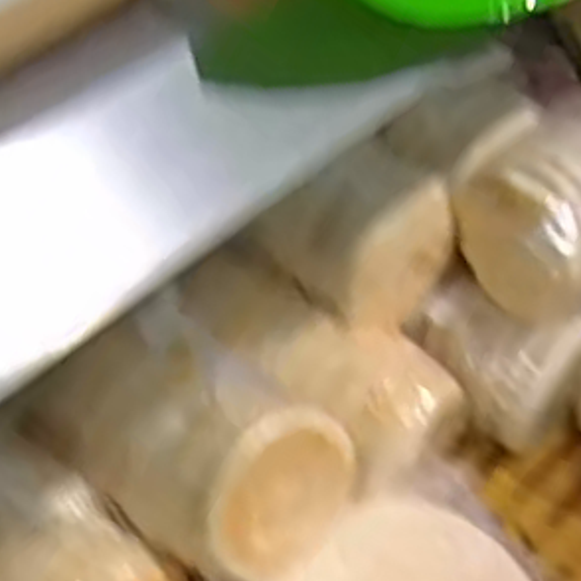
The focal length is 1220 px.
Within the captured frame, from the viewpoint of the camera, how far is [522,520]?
41.25 inches

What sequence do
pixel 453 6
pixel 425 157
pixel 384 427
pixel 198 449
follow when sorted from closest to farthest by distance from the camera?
1. pixel 453 6
2. pixel 198 449
3. pixel 384 427
4. pixel 425 157

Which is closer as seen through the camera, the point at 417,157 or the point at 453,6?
the point at 453,6

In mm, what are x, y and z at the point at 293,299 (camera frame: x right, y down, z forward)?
(3, 7, 1006)

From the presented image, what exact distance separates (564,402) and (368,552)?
0.813ft

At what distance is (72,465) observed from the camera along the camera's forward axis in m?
0.914

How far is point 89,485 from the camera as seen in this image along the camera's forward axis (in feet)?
2.903

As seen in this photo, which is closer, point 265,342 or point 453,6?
point 453,6

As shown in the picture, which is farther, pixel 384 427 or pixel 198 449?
pixel 384 427

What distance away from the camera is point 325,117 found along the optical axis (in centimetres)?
45.5

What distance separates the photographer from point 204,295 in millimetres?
1025

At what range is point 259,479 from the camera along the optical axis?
0.844 metres

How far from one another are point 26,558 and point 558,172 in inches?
20.14

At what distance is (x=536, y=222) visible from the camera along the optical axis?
3.189 ft

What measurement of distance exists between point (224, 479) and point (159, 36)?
439 millimetres

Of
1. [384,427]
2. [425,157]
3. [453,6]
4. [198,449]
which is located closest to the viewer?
[453,6]

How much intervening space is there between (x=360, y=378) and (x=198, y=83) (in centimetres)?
53.3

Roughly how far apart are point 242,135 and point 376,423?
51.2 centimetres

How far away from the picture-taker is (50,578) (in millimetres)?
833

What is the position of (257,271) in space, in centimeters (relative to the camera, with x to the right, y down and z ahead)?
(-2.7, -1.6, 102.1)

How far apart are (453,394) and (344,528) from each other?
0.166m

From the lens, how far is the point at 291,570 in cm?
87.4

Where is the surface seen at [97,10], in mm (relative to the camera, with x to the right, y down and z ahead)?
(-70, -102, 452)
